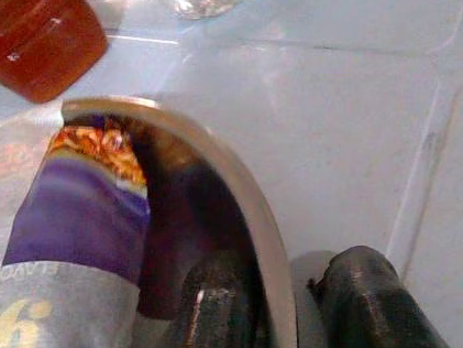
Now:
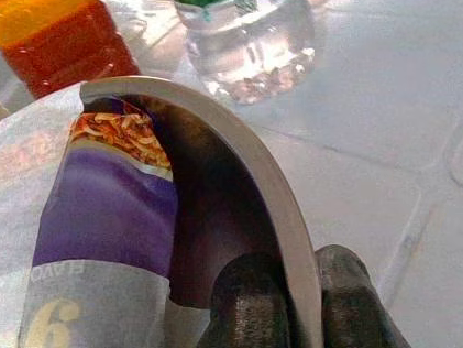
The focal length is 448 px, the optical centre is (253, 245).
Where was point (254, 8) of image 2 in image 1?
out of view
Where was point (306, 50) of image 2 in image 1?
out of view
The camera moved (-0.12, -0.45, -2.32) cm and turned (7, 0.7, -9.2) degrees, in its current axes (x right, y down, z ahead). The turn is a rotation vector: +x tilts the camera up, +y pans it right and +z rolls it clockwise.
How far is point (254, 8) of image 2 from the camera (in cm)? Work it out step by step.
Same point in image 1: out of view, so can't triangulate
Estimated depth ≈ 19.8 cm
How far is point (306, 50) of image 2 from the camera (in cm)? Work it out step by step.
Same point in image 1: out of view, so can't triangulate
Estimated depth ≈ 21.3 cm
